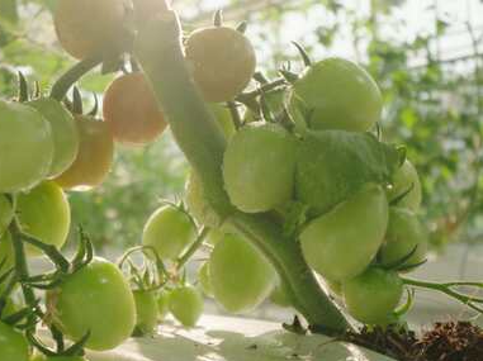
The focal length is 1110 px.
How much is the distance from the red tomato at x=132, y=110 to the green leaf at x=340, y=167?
14.1cm

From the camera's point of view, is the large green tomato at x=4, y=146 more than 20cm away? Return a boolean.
True

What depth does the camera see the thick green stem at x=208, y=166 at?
49.1cm

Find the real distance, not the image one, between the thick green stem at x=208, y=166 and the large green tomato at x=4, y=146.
10.1cm

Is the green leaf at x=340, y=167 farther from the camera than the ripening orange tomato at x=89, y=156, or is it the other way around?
The ripening orange tomato

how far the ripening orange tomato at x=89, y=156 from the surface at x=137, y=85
5.2cm

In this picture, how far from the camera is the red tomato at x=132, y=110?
55.6cm

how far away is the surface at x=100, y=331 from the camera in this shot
45.4cm

